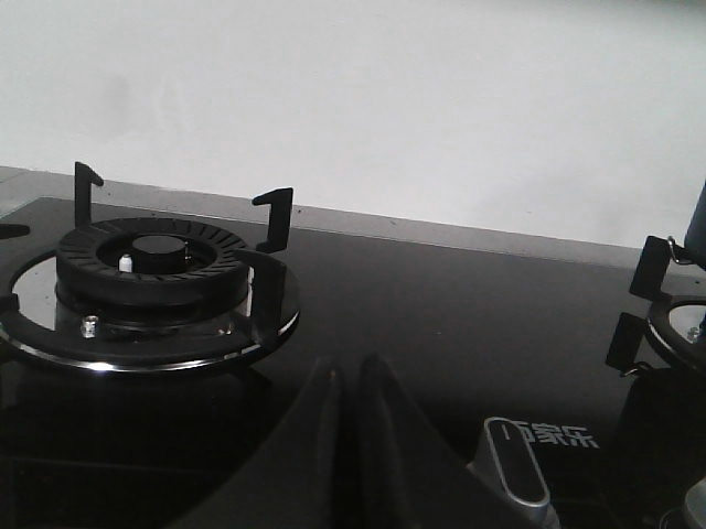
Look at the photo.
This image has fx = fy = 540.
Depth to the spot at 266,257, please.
10.6 inches

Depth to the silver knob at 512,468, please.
7.4 inches

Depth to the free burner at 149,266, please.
12.4 inches

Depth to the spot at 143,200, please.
21.3 inches

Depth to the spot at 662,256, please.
16.4 inches

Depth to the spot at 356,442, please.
4.6 inches

